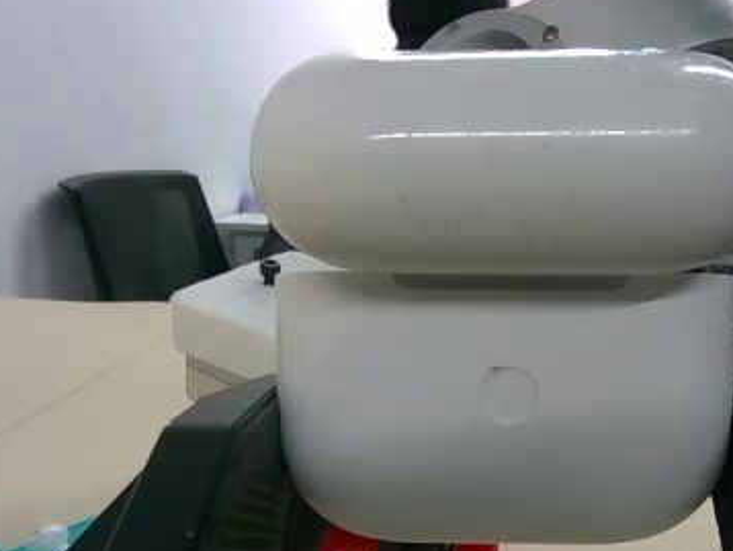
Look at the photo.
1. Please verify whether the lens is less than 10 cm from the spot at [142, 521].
Yes
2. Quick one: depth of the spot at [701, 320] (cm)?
About 8.0 cm
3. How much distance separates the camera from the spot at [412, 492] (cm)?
About 8.3 cm
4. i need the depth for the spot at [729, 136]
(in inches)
About 2.9 in
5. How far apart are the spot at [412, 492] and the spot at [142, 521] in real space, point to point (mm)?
About 29 mm
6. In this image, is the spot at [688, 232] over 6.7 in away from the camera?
No
